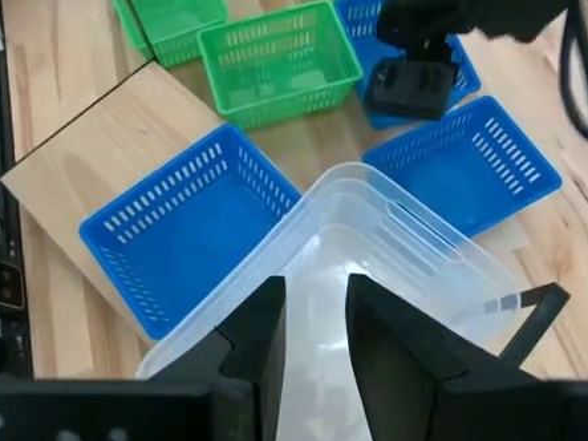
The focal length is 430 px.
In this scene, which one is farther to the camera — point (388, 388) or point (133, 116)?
point (133, 116)

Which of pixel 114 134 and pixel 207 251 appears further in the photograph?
pixel 114 134

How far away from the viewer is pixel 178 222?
0.386 m

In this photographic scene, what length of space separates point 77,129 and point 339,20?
0.996ft

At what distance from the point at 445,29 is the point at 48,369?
1.433 ft

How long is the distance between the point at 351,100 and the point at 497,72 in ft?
0.596

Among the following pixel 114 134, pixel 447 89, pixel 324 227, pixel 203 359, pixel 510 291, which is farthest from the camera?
pixel 114 134

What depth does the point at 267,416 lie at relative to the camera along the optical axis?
7.3 cm

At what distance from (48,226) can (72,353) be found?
122 mm

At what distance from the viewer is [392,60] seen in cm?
30.9

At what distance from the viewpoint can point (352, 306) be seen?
0.099m

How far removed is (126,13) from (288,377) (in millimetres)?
416

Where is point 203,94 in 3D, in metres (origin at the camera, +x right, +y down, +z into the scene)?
(-0.106, -0.147, 0.501)

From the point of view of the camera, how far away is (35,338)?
1.302ft

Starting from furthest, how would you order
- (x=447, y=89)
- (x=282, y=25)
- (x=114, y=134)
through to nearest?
(x=282, y=25) → (x=114, y=134) → (x=447, y=89)

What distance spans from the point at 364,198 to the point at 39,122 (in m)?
0.394

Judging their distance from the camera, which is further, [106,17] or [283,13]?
[106,17]

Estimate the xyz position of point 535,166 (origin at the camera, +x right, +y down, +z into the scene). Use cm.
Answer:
(23.1, -5.1, 42.1)

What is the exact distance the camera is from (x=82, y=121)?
1.432 ft

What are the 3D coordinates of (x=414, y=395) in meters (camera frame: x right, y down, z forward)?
(0.018, 0.027, 0.066)

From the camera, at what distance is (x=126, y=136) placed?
16.93 inches

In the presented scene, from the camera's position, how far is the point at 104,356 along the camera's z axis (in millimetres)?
392

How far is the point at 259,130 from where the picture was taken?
485 millimetres
